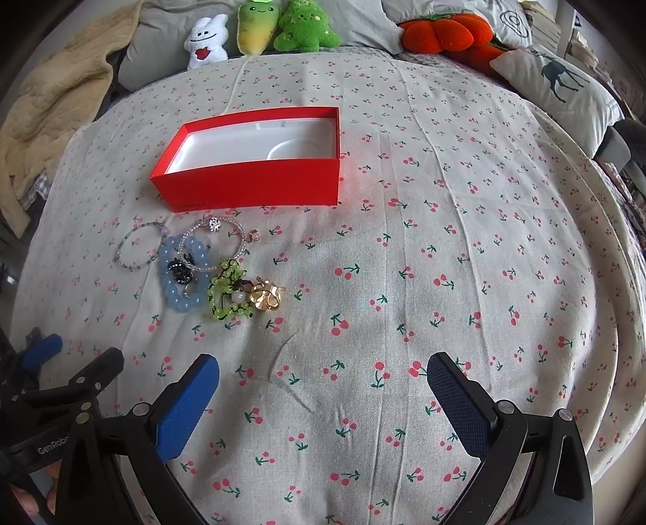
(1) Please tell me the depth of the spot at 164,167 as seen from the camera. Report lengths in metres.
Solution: Roughly 0.191 metres.
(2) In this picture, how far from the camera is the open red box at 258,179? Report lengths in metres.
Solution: Roughly 0.192 metres.
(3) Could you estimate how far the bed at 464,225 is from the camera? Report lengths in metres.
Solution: Roughly 0.206 metres.
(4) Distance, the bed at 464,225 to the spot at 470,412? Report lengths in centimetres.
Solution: Roughly 19.2 centimetres.
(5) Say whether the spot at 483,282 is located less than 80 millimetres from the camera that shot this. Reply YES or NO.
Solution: NO.
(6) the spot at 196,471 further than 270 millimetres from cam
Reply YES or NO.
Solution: NO.
